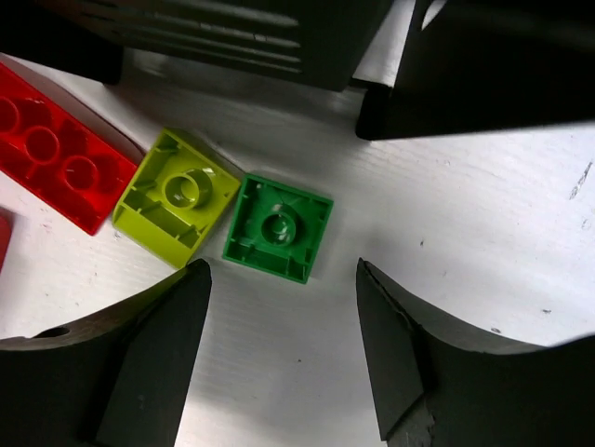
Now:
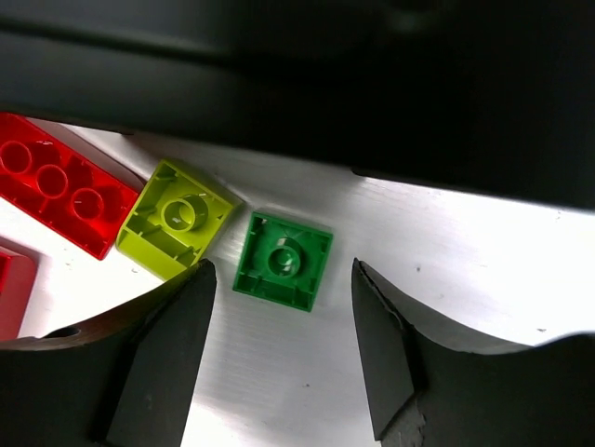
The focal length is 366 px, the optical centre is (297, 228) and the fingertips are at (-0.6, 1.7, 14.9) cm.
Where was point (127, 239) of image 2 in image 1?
[124, 216]
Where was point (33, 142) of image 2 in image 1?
[21, 98]
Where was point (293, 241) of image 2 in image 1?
[289, 208]
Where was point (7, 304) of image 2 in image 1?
out of view
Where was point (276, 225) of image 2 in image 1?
[271, 190]
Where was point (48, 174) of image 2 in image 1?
[38, 137]
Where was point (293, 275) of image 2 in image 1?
[287, 244]
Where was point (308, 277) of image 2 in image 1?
[304, 247]
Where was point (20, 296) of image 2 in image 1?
out of view
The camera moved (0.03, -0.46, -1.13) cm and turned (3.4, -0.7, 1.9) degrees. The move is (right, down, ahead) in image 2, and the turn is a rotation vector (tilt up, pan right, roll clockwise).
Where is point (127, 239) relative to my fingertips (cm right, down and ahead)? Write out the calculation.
Match in image 1: (124, 216)
Lens distortion: small
With the camera's turn undone = (124, 216) rotated by (-3.4, 0.7, -1.9) degrees = (129, 243)
Disparity in y = 243 − 239 = 4 px, too small to triangulate
Depth by eye ≈ 14.3 cm
Right of the camera = (x − centre x) × depth / focal length = (127 − 297) × 14.3 / 366 = -6.6 cm
Down from the camera = (y − centre y) × depth / focal length = (239 − 228) × 14.3 / 366 = 0.4 cm
From the fingertips = (right, down, depth) − fingertips = (-6.6, 0.4, 14.3) − (-0.6, 1.7, 14.9) = (-6.0, -1.3, -0.6) cm
Would closing now pinch that exact spot? no
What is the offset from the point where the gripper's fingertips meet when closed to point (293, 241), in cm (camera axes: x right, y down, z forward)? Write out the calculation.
Match in image 1: (289, 208)
Lens distortion: small
With the camera's turn undone = (289, 208) rotated by (-3.4, 0.7, -1.9) degrees = (293, 230)
Disparity in y = 230 − 241 = -11 px
Pixels from centre = 230 − 228 = 2 px
Depth = (focal length × move down − pixels from centre × move ahead) / disparity = (366 × (-0.46) − 2 × (-1.13)) / (-11) = (-168.36 − (-2.26)) / (-11) = -166.1 / (-11) = 15.1 cm
Right of the camera = (x − centre x) × depth / focal length = (293 − 297) × 15.1 / 366 = -0.2 cm
Down from the camera = (y − centre y) × depth / focal length = (241 − 228) × 15.1 / 366 = 0.5 cm
From the fingertips = (right, down, depth) − fingertips = (-0.2, 0.5, 15.1) − (-0.6, 1.7, 14.9) = (0.4, -1.2, 0.2) cm
Would closing now pinch that exact spot? maybe
